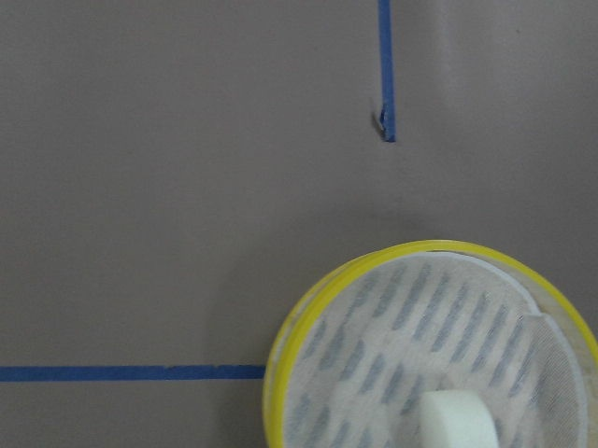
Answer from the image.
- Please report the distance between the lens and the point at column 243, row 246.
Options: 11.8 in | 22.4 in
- 11.8 in
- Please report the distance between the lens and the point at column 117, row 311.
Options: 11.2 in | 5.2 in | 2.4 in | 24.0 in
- 11.2 in
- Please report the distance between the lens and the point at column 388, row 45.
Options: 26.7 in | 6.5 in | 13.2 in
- 13.2 in
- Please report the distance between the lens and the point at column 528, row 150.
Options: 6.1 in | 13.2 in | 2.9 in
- 13.2 in
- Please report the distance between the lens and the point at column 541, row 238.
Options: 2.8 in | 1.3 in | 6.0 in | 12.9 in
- 12.9 in
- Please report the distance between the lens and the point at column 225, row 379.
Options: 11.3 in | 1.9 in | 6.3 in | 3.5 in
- 11.3 in
